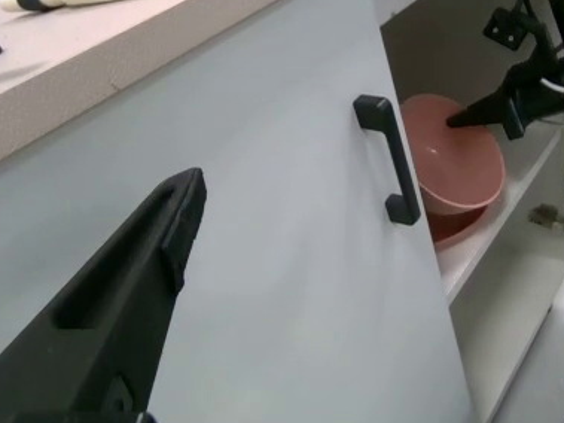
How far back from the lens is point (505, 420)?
752mm.

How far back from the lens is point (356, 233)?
334mm.

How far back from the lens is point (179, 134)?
227mm.

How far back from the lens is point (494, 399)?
674mm.

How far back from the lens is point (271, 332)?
292mm.

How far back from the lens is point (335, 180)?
309mm.

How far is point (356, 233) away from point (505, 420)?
616mm.

